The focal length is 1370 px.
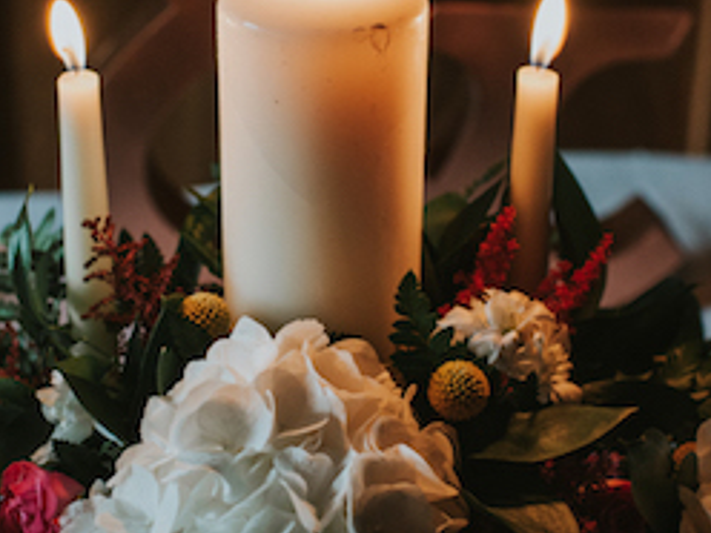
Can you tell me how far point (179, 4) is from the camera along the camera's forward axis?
1.02 metres

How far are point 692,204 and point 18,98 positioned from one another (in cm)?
114

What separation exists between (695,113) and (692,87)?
4 centimetres

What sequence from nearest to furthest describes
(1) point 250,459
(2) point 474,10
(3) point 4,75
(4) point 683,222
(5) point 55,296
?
(1) point 250,459 → (5) point 55,296 → (2) point 474,10 → (4) point 683,222 → (3) point 4,75

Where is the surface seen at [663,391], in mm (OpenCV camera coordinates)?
(123, 50, 556)

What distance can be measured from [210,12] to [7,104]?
3.83ft

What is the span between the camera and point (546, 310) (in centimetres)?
53

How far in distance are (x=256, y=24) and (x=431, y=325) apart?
5.1 inches

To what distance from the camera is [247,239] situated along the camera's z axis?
529 mm

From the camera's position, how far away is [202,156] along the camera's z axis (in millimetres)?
2105

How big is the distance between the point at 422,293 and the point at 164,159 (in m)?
1.58

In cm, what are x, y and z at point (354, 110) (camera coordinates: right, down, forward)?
(0, -6, 50)

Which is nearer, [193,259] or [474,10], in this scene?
[193,259]

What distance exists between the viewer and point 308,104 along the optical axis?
49 centimetres

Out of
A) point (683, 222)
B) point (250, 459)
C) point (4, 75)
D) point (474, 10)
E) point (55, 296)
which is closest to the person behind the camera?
point (250, 459)

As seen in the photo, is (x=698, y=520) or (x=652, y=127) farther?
(x=652, y=127)

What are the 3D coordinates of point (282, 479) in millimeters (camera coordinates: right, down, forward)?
(-23, 68, 437)

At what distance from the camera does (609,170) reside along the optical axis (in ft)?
4.62

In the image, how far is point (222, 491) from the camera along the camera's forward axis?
44 cm

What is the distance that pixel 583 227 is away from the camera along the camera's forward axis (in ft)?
2.06

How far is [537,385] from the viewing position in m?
0.52

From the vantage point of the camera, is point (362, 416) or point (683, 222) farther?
point (683, 222)

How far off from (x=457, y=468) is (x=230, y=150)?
0.48 ft
